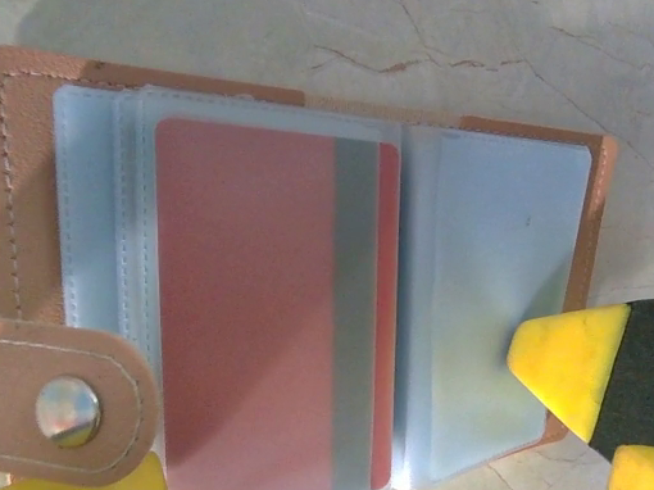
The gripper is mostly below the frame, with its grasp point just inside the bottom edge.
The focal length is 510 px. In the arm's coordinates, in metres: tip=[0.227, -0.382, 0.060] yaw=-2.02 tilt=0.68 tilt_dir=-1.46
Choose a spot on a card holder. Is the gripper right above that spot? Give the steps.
Card holder: at (17, 169)
Going straight down, the gripper lands at: (320, 430)
Error right in the image ≈ -0.053 m
Error up in the image ≈ 0.057 m
Image right, in the arm's axes = (cos(yaw), sin(yaw)) = (cos(-2.02), sin(-2.02)) = (-0.434, -0.901)
Image up, in the arm's axes = (-sin(yaw), cos(yaw)) = (0.901, -0.434)
Move = error right · image right + error up · image up = -0.053 · (-0.434, -0.901) + 0.057 · (0.901, -0.434) = (0.074, 0.023) m
New position = tip + move = (0.227, -0.382) + (0.074, 0.023) = (0.301, -0.359) m
Length of the move = √(0.074² + 0.023²) = 0.077 m
Lined up (within 0.02 m)? 0.077 ≥ 0.02, so no
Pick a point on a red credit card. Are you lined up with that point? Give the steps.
Red credit card: at (254, 323)
Going straight down, the gripper lands at: (320, 430)
Error right in the image ≈ -0.015 m
Error up in the image ≈ 0.027 m
Image right, in the arm's axes = (cos(yaw), sin(yaw)) = (cos(-2.02), sin(-2.02)) = (-0.434, -0.901)
Image up, in the arm's axes = (-sin(yaw), cos(yaw)) = (0.901, -0.434)
Move = error right · image right + error up · image up = -0.015 · (-0.434, -0.901) + 0.027 · (0.901, -0.434) = (0.031, 0.002) m
New position = tip + move = (0.227, -0.382) + (0.031, 0.002) = (0.258, -0.380) m
Length of the move = √(0.031² + 0.002²) = 0.031 m
Lined up (within 0.02 m)? 0.031 ≥ 0.02, so no
